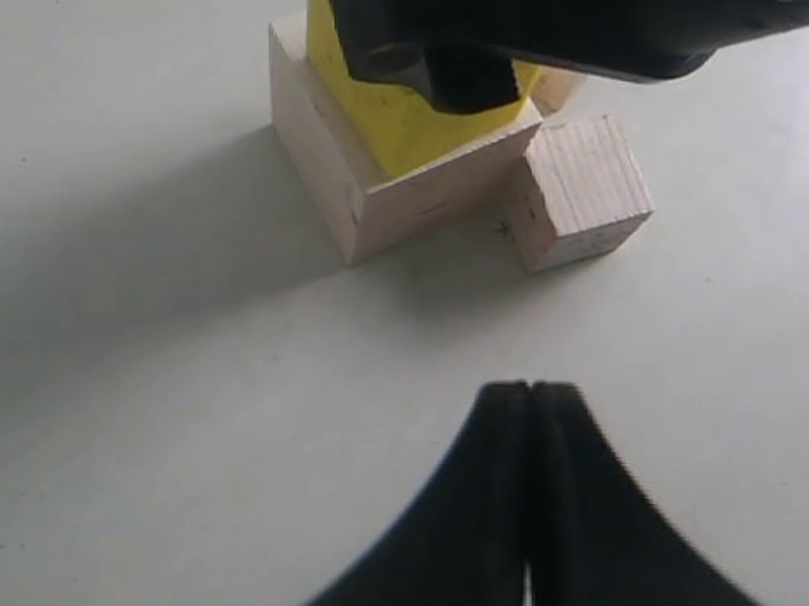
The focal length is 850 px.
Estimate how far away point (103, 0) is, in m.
0.396
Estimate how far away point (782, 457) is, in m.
0.395
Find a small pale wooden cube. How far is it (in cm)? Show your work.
Position in the image: (576, 198)
Opposite edges: (507, 213), (638, 169)
Size in pixels = √((638 - 507)² + (213 - 169)²) = 138 px
Actual size ≈ 6.3 cm
Distance from the camera = focal length · actual size / size in pixels = 850 · 6.3 / 138 = 38.8 cm
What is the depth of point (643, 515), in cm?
8.3
